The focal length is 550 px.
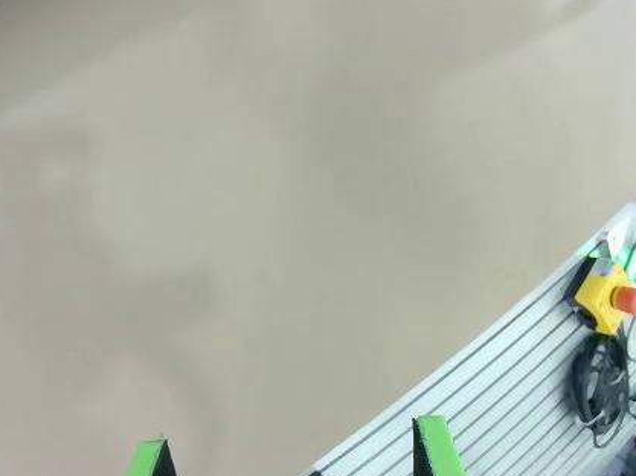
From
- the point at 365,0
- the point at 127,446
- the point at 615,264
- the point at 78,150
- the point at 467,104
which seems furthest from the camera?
the point at 615,264

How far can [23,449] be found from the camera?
302 mm

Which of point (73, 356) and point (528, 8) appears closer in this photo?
point (73, 356)

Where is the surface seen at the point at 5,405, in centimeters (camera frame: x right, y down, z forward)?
(-19.5, 10.0, 29.5)

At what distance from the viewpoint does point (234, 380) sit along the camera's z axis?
0.365m

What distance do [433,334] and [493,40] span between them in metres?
0.252

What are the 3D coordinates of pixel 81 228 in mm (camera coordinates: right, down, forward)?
(-140, -8, 310)

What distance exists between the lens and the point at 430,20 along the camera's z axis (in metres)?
0.405

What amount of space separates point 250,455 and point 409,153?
0.822ft

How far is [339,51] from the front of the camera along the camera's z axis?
37.3cm

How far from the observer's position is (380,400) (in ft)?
1.387

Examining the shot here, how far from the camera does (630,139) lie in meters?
0.541

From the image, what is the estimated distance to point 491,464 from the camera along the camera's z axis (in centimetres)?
68.3

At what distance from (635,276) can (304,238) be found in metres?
0.622

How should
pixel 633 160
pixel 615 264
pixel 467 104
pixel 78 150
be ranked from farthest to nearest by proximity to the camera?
pixel 615 264, pixel 633 160, pixel 467 104, pixel 78 150

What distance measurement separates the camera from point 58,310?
30.7 cm

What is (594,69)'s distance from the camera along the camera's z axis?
0.500 metres

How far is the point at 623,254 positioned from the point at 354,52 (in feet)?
1.922

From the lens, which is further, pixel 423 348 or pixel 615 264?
pixel 615 264

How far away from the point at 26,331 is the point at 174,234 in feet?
0.362

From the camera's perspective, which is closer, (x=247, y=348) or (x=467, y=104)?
(x=247, y=348)

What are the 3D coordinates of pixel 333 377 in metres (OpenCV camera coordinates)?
(0.012, 0.102, 0.400)

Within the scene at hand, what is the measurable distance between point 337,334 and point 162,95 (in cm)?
20.6
